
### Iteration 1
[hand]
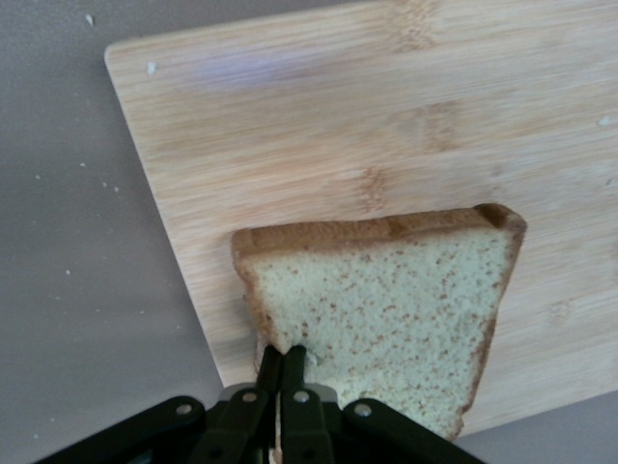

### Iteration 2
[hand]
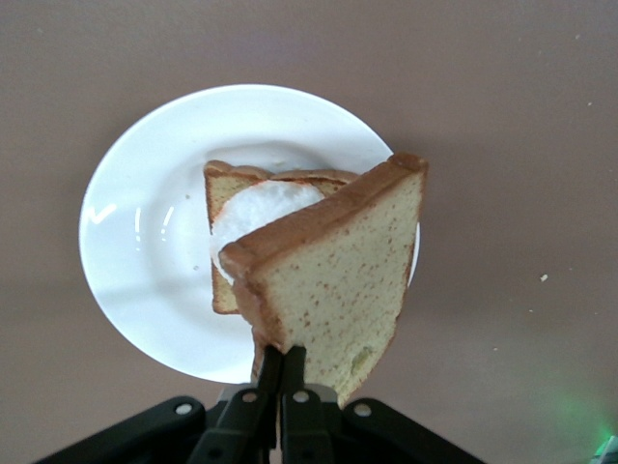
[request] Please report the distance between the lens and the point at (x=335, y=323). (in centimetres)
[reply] Approx. 16.7 cm
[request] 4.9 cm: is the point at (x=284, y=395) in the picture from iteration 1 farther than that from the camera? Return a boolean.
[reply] True
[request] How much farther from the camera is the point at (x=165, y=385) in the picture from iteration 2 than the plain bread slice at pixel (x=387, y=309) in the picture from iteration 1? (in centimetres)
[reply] 18.0 cm
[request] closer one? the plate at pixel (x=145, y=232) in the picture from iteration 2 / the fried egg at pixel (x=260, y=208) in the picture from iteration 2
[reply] The fried egg
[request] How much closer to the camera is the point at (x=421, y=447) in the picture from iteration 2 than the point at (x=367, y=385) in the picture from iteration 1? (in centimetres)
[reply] 7.3 cm
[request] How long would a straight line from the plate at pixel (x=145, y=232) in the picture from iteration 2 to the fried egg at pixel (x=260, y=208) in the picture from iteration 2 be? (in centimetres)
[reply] Approx. 9.0 cm
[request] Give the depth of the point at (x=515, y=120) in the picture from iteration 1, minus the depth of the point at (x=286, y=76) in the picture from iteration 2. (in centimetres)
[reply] -9.2 cm
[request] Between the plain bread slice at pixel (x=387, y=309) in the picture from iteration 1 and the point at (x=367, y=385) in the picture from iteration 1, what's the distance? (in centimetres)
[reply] Approx. 4.2 cm
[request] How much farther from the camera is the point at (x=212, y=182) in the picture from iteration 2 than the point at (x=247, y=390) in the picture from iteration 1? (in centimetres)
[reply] 12.0 cm
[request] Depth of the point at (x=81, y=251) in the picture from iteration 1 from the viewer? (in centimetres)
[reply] Approx. 15.0 cm
